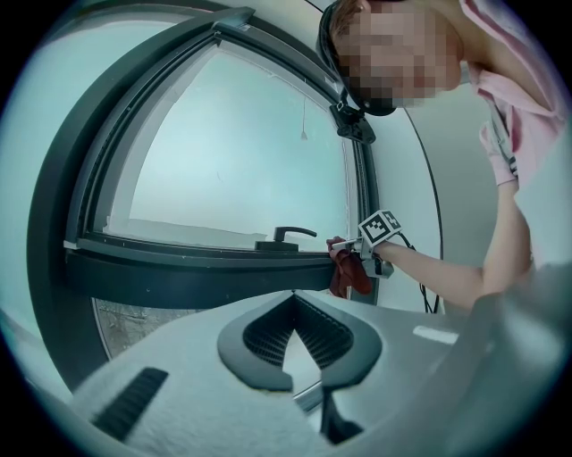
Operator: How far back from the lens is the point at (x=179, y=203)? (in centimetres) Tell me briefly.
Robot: Along the camera's viewing axis, the point at (x=179, y=203) is 23.3 cm out.
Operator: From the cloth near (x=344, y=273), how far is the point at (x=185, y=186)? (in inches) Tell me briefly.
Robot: The Euclidean distance from the cloth near (x=344, y=273) to the point at (x=185, y=186) measures 18.1 in.
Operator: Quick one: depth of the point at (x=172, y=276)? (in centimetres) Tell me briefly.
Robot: Measured from the camera, the point at (x=172, y=276) is 16.7 cm away.
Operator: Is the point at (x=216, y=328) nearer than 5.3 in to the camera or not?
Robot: yes
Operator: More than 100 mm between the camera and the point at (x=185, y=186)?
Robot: yes
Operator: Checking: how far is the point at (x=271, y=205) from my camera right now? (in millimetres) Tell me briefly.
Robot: In this image, the depth of the point at (x=271, y=205) is roughly 365 mm.
